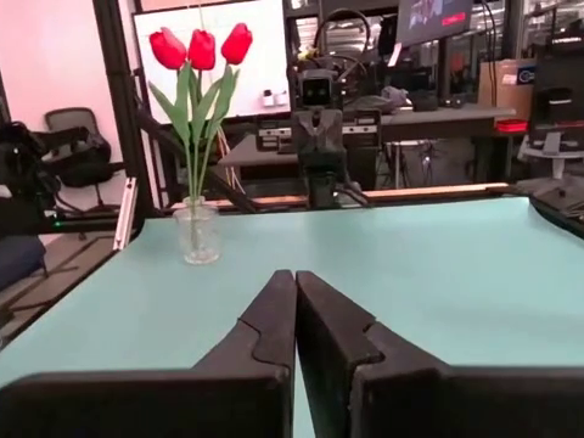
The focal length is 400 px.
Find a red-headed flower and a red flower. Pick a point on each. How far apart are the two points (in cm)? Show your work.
Red-headed flower: at (202, 40), depth ~ 46.6 cm
Red flower: at (170, 52), depth ~ 45.7 cm
Gap in the image plane ~ 4.0 cm
Depth gap = 46.6 - 45.7 = 0.9 cm
Total distance = sqrt(gap in the image plane**2 + depth gap**2) = sqrt(4.0**2 + 0.9**2) = 4.1 cm
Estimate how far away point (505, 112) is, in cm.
100.3
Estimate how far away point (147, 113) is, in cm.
75.2
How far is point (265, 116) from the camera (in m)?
3.30
